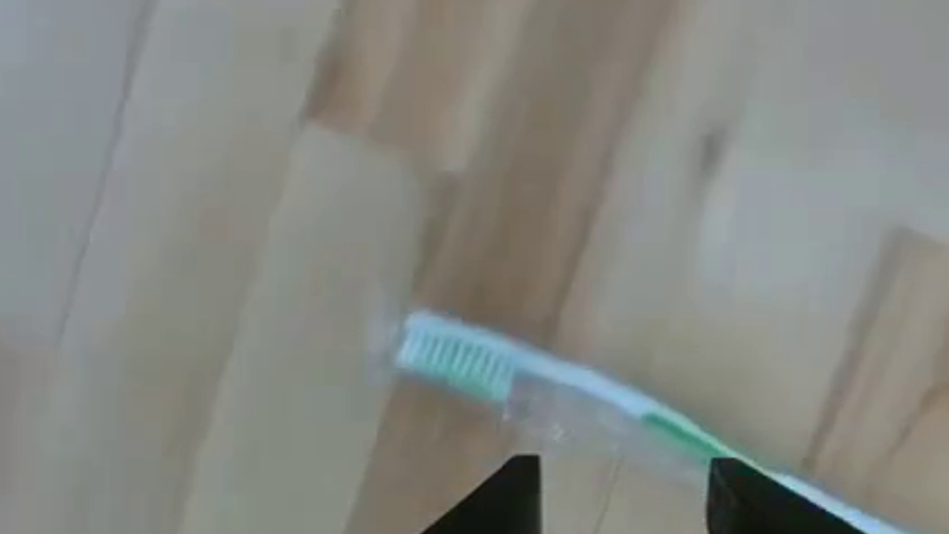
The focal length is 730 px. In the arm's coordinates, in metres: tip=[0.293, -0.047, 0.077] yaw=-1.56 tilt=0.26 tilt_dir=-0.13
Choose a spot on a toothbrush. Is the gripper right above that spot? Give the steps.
Toothbrush: pixel (454, 351)
Spot straight below the gripper: (583, 397)
Gap right in the image ≈ -0.034 m
Gap up in the image ≈ 0.012 m
Image right, in the arm's axes = (cos(yaw), sin(yaw)) = (cos(-1.56), sin(-1.56)) = (0.011, -1.000)
Image up, in the arm's axes = (-sin(yaw), cos(yaw)) = (1.000, 0.011)
Move = gap right × image right + gap up × image up = -0.034 × (0.011, -1.000) + 0.012 × (1.000, 0.011) = (0.012, 0.034) m
New position = tip + move = (0.293, -0.047) + (0.012, 0.034) = (0.305, -0.013) m
Distance to move = √(0.012² + 0.034²) = 0.036 m
Lined up (within 0.02 m)? 0.036 ≥ 0.02, so no
